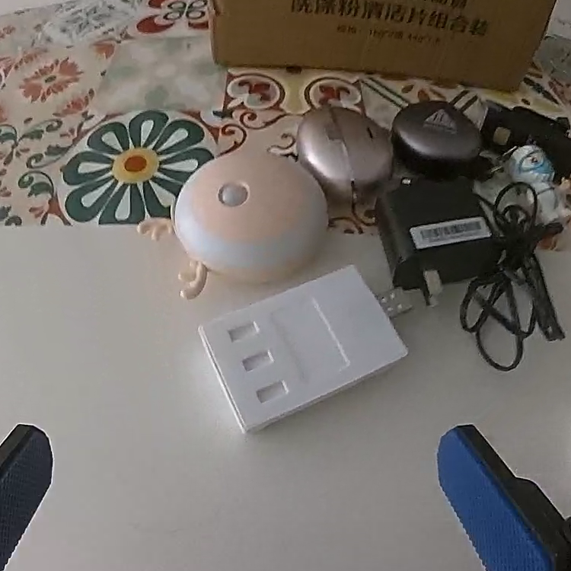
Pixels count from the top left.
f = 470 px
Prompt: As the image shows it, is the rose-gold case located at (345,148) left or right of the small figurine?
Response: left

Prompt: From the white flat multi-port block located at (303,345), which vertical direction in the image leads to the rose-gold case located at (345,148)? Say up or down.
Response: up

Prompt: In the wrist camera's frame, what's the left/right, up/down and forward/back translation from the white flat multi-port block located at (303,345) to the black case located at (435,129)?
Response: right by 8.2 centimeters, up by 11.2 centimeters, forward by 4.5 centimeters

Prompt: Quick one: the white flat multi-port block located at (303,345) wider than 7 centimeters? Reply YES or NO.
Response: NO

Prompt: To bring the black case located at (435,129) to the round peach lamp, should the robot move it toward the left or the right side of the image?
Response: left

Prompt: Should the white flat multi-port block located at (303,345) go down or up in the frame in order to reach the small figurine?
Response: up

